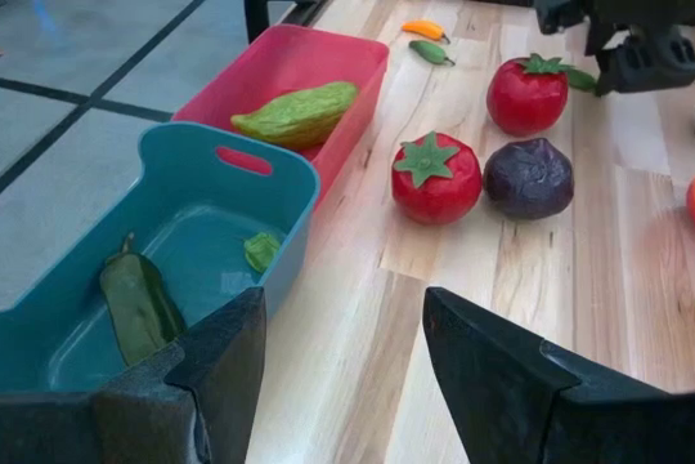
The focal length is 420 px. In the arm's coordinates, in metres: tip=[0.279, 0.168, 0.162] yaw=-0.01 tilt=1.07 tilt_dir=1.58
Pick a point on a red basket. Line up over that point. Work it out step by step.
Red basket: at (297, 58)
Going straight down, the gripper lands at: (339, 462)
Error right in the image ≈ -0.023 m
Error up in the image ≈ 0.364 m
Image right, in the arm's axes = (cos(yaw), sin(yaw)) = (cos(-0.01), sin(-0.01)) = (1.000, -0.010)
Image up, in the arm's axes = (-sin(yaw), cos(yaw)) = (0.010, 1.000)
Move = error right · image right + error up · image up = -0.023 · (1.000, -0.010) + 0.364 · (0.010, 1.000) = (-0.019, 0.364) m
Goal = tip + move = (0.279, 0.168) + (-0.019, 0.364) = (0.260, 0.532) m
Distance to move = √((-0.019)² + 0.364²) = 0.364 m
Lined up to begin with (within 0.02 m)? 0.364 ≥ 0.02, so no
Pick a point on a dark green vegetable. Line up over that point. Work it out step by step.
Dark green vegetable: at (146, 317)
Going straight down, the gripper lands at: (339, 462)
Error right in the image ≈ -0.116 m
Error up in the image ≈ 0.074 m
Image right, in the arm's axes = (cos(yaw), sin(yaw)) = (cos(-0.01), sin(-0.01)) = (1.000, -0.010)
Image up, in the arm's axes = (-sin(yaw), cos(yaw)) = (0.010, 1.000)
Move = error right · image right + error up · image up = -0.116 · (1.000, -0.010) + 0.074 · (0.010, 1.000) = (-0.115, 0.075) m
Goal = tip + move = (0.279, 0.168) + (-0.115, 0.075) = (0.164, 0.243) m
Distance to move = √((-0.115)² + 0.075²) = 0.137 m
Lined up to begin with (within 0.02 m)? 0.137 ≥ 0.02, so no
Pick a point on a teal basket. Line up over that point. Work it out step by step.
Teal basket: at (201, 201)
Going straight down, the gripper lands at: (339, 462)
Error right in the image ≈ -0.103 m
Error up in the image ≈ 0.191 m
Image right, in the arm's axes = (cos(yaw), sin(yaw)) = (cos(-0.01), sin(-0.01)) = (1.000, -0.010)
Image up, in the arm's axes = (-sin(yaw), cos(yaw)) = (0.010, 1.000)
Move = error right · image right + error up · image up = -0.103 · (1.000, -0.010) + 0.191 · (0.010, 1.000) = (-0.101, 0.192) m
Goal = tip + move = (0.279, 0.168) + (-0.101, 0.192) = (0.178, 0.360) m
Distance to move = √((-0.101)² + 0.192²) = 0.217 m
Lined up to begin with (within 0.02 m)? 0.217 ≥ 0.02, so no
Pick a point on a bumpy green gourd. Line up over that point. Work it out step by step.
Bumpy green gourd: at (295, 121)
Going straight down, the gripper lands at: (339, 462)
Error right in the image ≈ -0.025 m
Error up in the image ≈ 0.257 m
Image right, in the arm's axes = (cos(yaw), sin(yaw)) = (cos(-0.01), sin(-0.01)) = (1.000, -0.010)
Image up, in the arm's axes = (-sin(yaw), cos(yaw)) = (0.010, 1.000)
Move = error right · image right + error up · image up = -0.025 · (1.000, -0.010) + 0.257 · (0.010, 1.000) = (-0.022, 0.257) m
Goal = tip + move = (0.279, 0.168) + (-0.022, 0.257) = (0.257, 0.425) m
Distance to move = √((-0.022)² + 0.257²) = 0.258 m
Lined up to begin with (within 0.02 m)? 0.258 ≥ 0.02, so no
